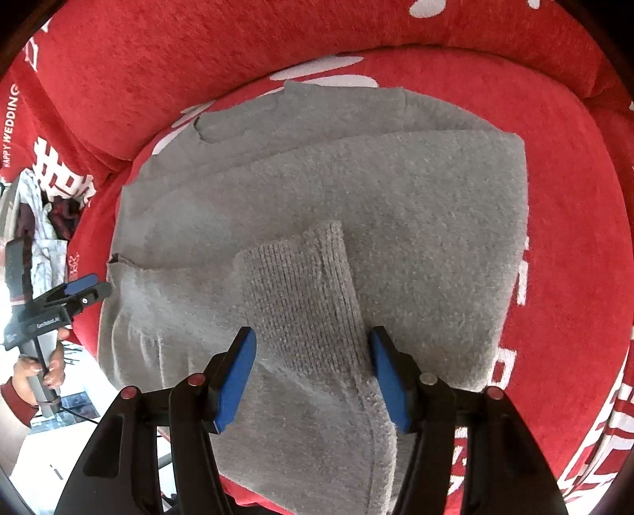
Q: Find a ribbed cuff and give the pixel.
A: (297, 285)
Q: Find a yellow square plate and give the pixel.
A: This image doesn't seem to have a yellow square plate in it.
